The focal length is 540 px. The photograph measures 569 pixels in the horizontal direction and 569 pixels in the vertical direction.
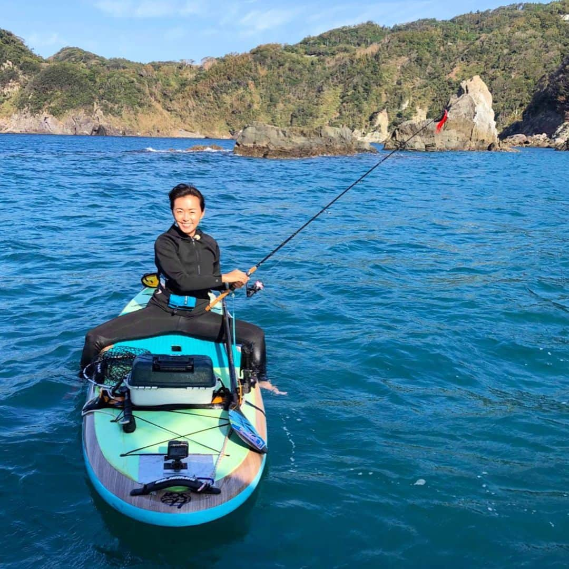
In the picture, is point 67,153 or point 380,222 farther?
point 67,153

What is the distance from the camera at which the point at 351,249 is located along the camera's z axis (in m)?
11.6

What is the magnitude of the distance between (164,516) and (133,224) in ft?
37.8

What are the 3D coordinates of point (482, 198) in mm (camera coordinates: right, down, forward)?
(7240, -3133, 19672)

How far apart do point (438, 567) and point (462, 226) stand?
481 inches

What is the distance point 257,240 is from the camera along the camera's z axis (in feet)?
41.2

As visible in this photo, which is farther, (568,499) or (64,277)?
(64,277)

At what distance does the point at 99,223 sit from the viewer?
14.0 m

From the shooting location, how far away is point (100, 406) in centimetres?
434

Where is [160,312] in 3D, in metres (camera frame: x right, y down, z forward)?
(-1.21, 0.27, 5.28)

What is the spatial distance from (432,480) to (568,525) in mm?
945

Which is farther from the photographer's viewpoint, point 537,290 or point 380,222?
point 380,222

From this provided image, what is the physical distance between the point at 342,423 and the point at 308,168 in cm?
2803

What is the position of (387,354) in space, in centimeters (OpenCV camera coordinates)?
(124, 85, 648)

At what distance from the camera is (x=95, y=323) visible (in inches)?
288

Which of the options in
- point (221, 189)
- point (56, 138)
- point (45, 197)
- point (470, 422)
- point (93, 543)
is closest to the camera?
point (93, 543)

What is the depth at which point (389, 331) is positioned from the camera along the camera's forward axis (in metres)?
7.17

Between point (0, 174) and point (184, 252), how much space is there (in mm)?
22434

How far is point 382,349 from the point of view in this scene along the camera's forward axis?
6625 millimetres

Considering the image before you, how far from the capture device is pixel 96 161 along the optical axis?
108ft

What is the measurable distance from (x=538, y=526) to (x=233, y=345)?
288cm

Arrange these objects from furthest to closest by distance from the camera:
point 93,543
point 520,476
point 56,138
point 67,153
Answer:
1. point 56,138
2. point 67,153
3. point 520,476
4. point 93,543

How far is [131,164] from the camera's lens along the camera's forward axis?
104 feet
